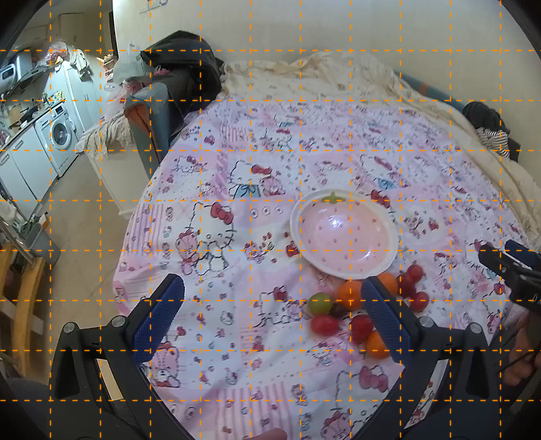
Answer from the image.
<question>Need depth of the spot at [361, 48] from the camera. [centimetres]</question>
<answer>Roughly 112.6 centimetres.</answer>
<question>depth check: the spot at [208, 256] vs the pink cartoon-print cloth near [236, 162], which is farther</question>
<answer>The pink cartoon-print cloth near [236, 162].</answer>
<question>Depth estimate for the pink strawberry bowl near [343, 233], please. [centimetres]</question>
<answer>Roughly 36.4 centimetres.</answer>
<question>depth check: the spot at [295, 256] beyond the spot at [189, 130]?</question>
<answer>No.</answer>
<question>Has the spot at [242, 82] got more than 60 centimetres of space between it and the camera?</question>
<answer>Yes.</answer>
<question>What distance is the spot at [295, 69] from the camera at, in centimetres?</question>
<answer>Roughly 115.8 centimetres.</answer>
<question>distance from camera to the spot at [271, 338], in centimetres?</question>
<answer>Roughly 23.1 centimetres.</answer>
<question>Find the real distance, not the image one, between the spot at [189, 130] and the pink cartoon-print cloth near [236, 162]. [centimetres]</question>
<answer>Roughly 15.5 centimetres.</answer>
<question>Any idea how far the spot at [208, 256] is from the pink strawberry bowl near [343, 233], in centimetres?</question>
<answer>Roughly 23.8 centimetres.</answer>
